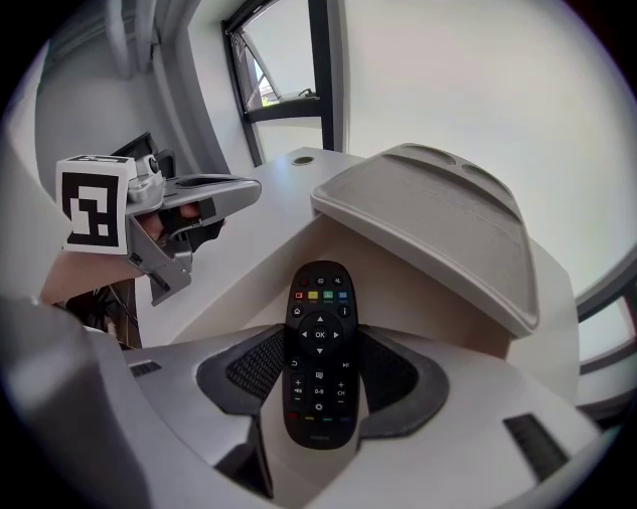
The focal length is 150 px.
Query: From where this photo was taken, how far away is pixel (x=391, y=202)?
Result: 0.108m
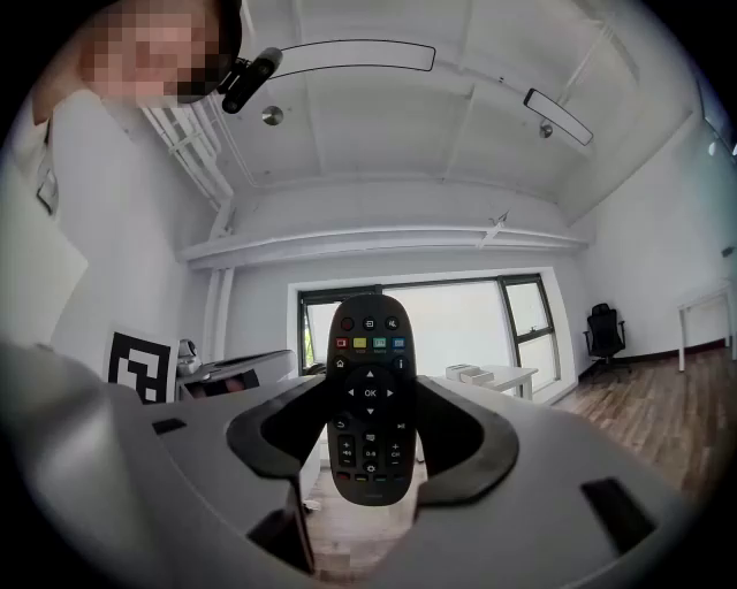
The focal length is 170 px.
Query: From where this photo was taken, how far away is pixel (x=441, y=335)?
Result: 1.881m
